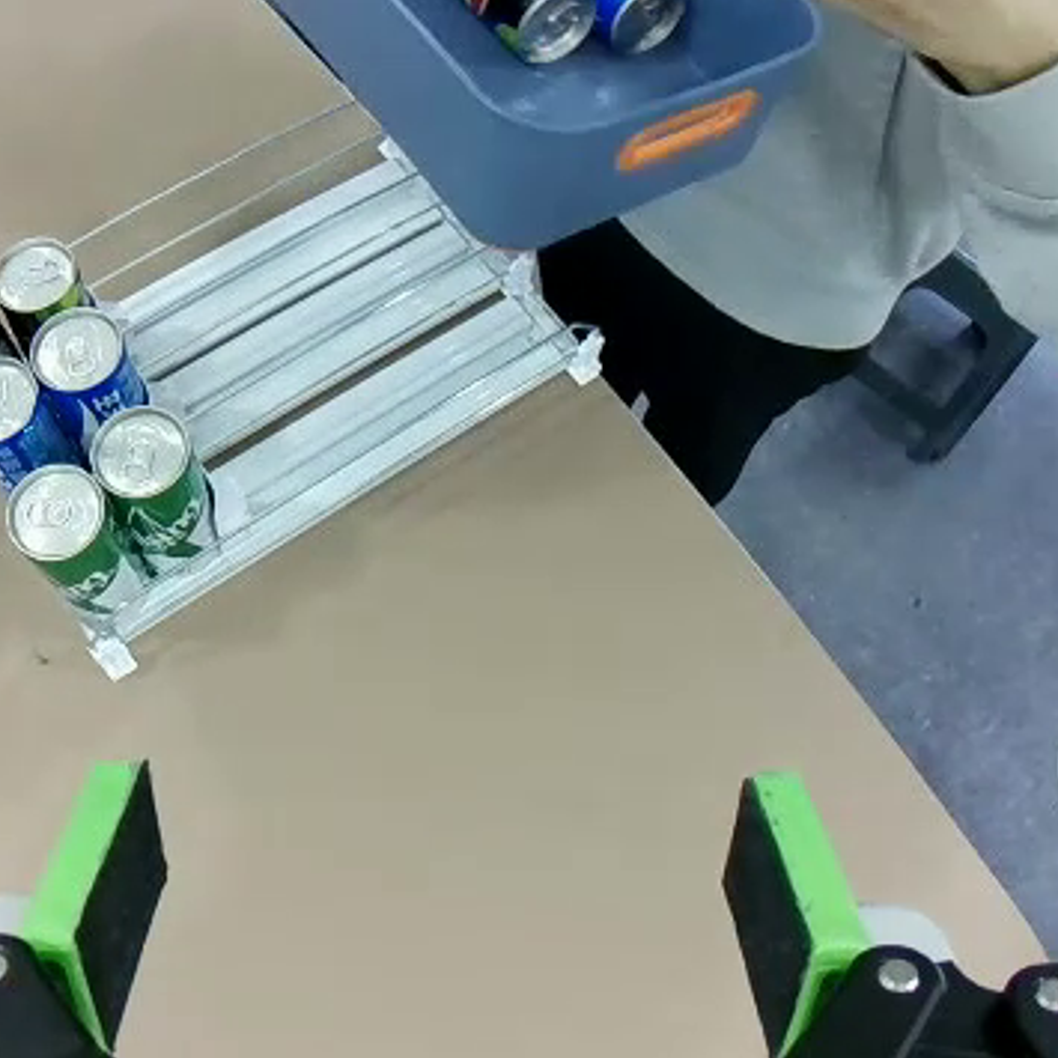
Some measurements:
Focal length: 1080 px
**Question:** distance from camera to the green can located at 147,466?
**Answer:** 534 millimetres

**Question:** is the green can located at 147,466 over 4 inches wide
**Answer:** No

